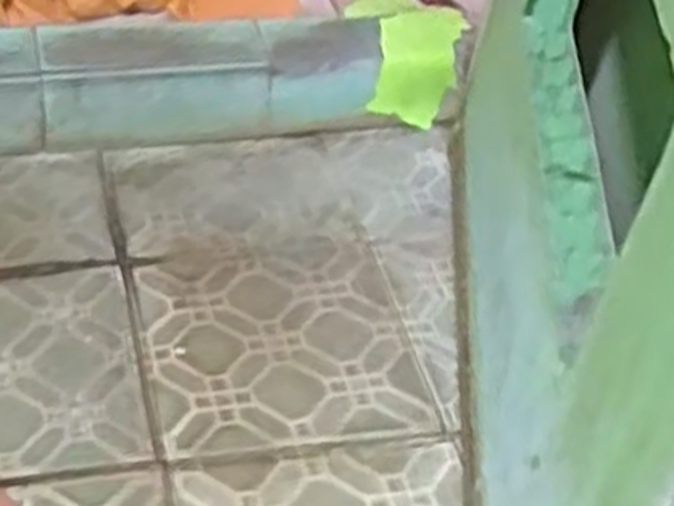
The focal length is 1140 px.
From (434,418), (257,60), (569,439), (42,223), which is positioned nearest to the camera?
(569,439)

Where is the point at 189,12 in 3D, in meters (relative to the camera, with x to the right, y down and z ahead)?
(-0.152, -0.248, 1.172)

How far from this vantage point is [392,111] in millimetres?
1084

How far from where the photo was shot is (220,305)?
0.89m

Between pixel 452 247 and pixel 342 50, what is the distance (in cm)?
21.9

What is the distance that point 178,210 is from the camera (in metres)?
0.98

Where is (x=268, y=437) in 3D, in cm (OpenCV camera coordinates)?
(-4.8, 13.0, 79.6)

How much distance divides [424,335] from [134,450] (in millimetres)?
245

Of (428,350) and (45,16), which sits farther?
(45,16)

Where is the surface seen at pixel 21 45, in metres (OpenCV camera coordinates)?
(-0.283, -0.188, 1.007)

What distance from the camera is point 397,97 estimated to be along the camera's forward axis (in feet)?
3.54

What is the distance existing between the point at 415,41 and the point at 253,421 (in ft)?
1.49

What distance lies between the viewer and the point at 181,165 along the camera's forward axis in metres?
1.03

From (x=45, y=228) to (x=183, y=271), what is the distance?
0.13 meters

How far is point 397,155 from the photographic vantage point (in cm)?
105.5

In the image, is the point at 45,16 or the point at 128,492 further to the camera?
the point at 45,16

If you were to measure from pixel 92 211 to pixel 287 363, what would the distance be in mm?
237

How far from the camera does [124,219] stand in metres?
0.96

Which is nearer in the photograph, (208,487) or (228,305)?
(208,487)

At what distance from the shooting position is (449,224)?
3.263 ft

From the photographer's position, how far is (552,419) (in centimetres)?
57.9

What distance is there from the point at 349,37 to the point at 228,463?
0.47 metres

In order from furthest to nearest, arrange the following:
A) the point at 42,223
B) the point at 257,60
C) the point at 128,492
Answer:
the point at 257,60 → the point at 42,223 → the point at 128,492
